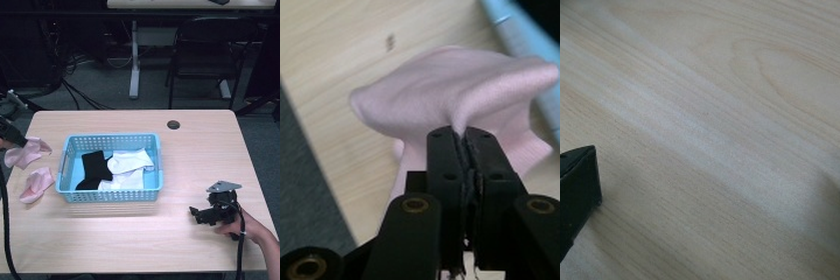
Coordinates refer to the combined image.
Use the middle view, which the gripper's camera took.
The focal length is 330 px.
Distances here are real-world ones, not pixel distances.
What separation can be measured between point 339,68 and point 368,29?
0.152 ft

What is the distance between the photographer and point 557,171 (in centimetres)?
29.0

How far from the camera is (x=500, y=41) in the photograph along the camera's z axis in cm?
29.6

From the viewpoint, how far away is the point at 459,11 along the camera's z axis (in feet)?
0.988

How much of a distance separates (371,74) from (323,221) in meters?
0.762

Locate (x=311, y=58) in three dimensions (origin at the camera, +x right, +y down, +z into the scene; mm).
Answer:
(-105, -79, 319)

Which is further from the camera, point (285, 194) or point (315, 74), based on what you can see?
point (285, 194)

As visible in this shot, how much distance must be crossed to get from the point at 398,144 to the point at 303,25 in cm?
15.0

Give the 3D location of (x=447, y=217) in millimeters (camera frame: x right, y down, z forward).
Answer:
(7, 19, 81)

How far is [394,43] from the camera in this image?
30.9 centimetres

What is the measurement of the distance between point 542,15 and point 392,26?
13.6 cm

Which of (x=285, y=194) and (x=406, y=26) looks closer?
(x=406, y=26)

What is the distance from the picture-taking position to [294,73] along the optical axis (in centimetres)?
32.2

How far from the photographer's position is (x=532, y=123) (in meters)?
0.292

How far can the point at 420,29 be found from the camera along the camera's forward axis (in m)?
0.306

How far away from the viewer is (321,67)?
12.52 inches

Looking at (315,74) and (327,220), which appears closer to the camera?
(315,74)
